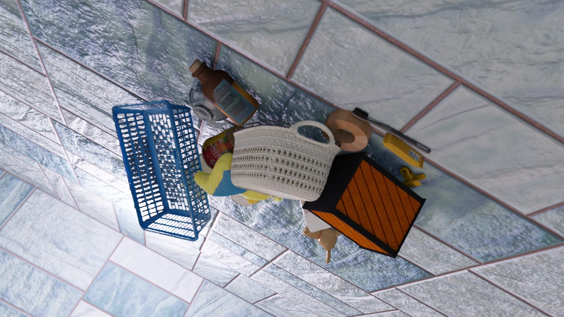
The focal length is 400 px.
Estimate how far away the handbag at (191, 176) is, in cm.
119.3
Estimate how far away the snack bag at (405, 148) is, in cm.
78.3
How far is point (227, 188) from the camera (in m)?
0.965
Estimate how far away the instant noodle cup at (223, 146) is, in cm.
100.3
